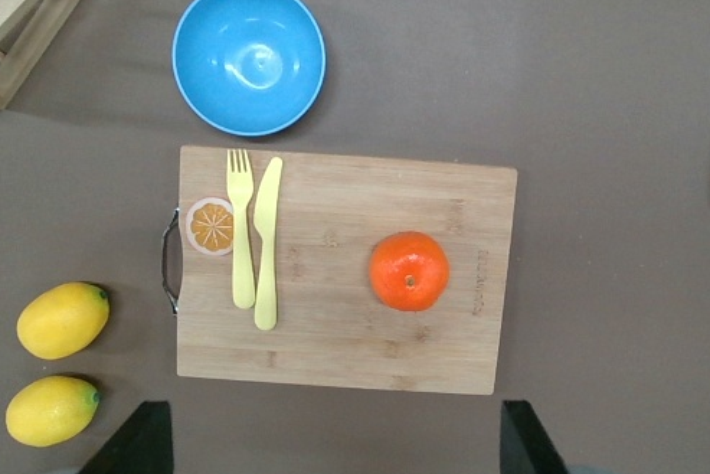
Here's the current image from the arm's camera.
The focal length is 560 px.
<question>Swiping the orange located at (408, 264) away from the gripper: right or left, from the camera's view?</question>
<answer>Right.</answer>
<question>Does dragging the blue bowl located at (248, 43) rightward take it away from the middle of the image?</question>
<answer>No.</answer>
